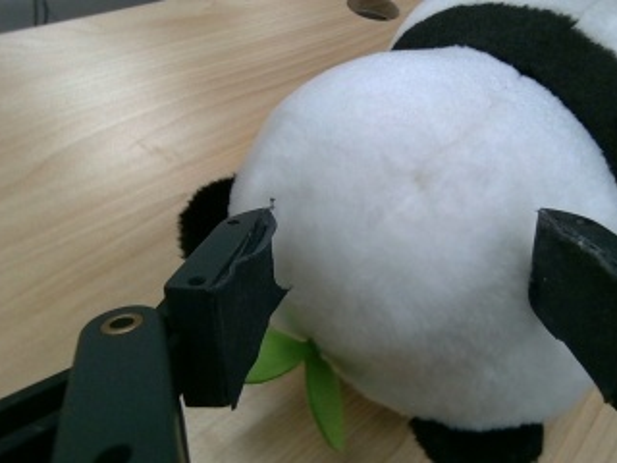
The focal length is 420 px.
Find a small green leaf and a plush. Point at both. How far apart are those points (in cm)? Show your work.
Small green leaf: at (322, 379), depth: about 13.6 cm
Plush: at (533, 105), depth: about 13.1 cm
Gap in the image plane: about 11.0 cm
Depth gap = 13.6 - 13.1 = 0.5 cm
Straight-line distance = sqrt(gap in the image plane^2 + depth gap^2) = sqrt(11.0^2 + 0.5^2) = 11.0 cm
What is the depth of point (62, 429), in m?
0.049
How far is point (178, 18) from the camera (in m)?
0.317
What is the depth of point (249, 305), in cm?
8.4
